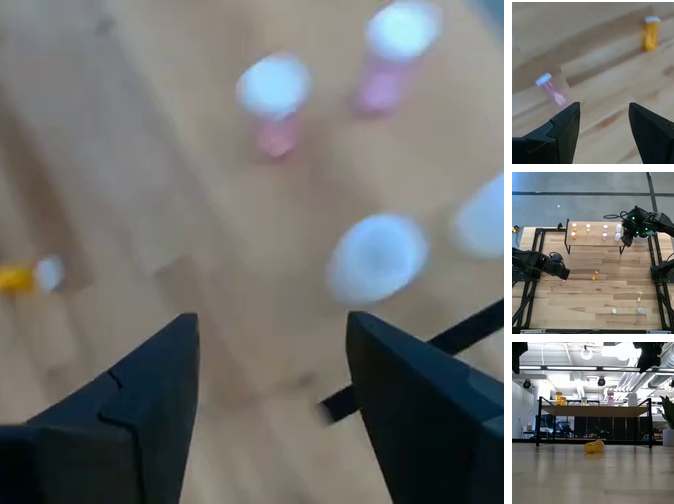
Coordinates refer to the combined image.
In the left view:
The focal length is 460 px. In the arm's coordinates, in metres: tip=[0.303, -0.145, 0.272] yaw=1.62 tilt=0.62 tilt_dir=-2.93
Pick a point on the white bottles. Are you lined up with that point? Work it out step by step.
White bottles: pixel (378, 255)
Going straight down, the gripper lands at: (287, 359)
Error right in the picture ≈ 0.038 m
Error up in the picture ≈ 0.034 m
Picture right, in the arm's axes = (cos(yaw), sin(yaw)) = (cos(1.62), sin(1.62)) = (-0.049, 0.999)
Picture up, in the arm's axes = (-sin(yaw), cos(yaw)) = (-0.999, -0.049)
Move = error right × picture right + error up × picture up = 0.038 × (-0.049, 0.999) + 0.034 × (-0.999, -0.049) = (-0.036, 0.036) m
New position = tip + move = (0.303, -0.145) + (-0.036, 0.036) = (0.267, -0.109) m
Length of the move = √((-0.036)² + 0.036²) = 0.051 m
Lined up (within 0.02 m)? 0.051 ≥ 0.02, so no
